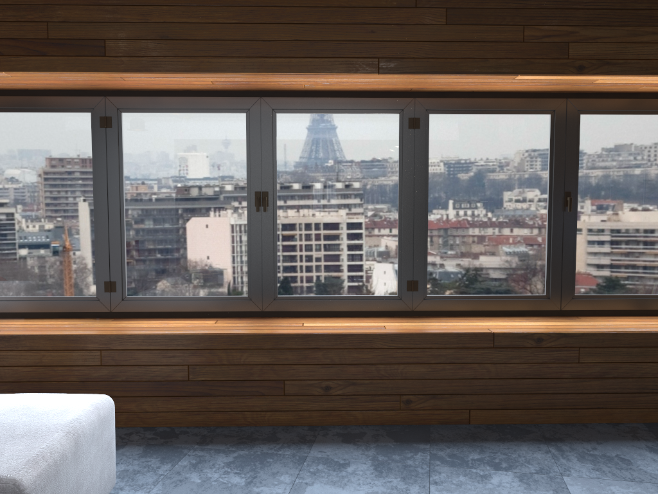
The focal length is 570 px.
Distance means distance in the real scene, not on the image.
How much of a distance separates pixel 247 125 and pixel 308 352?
1.45m

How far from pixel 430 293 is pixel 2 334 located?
2.52 metres

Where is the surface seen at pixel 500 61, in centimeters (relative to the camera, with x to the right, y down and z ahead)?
(93, -100, 311)

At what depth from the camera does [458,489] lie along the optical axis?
2503 millimetres

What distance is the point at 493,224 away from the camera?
365 centimetres

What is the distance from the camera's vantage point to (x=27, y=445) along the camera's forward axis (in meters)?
1.90

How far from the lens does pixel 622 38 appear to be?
312 centimetres

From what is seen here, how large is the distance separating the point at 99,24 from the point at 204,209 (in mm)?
1184

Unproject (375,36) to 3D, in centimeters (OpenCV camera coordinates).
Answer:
(25, -113, 308)

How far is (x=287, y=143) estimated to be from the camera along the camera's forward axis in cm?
358

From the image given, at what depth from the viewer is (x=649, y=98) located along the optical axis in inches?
142

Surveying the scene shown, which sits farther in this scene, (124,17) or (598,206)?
(598,206)

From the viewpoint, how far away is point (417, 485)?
8.32 feet

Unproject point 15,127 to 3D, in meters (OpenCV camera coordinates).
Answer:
(-1.94, -0.73, 3.54)

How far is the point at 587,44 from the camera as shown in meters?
3.11

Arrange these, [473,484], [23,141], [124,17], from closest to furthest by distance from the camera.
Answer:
[473,484] < [124,17] < [23,141]

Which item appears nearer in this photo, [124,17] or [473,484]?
[473,484]

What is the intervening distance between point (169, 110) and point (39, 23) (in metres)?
0.82

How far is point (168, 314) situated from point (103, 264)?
0.51 metres

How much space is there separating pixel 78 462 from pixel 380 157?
2.38m

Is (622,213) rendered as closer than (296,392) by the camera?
No

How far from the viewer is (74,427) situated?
6.84ft

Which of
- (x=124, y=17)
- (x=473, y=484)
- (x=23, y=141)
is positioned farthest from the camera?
(x=23, y=141)
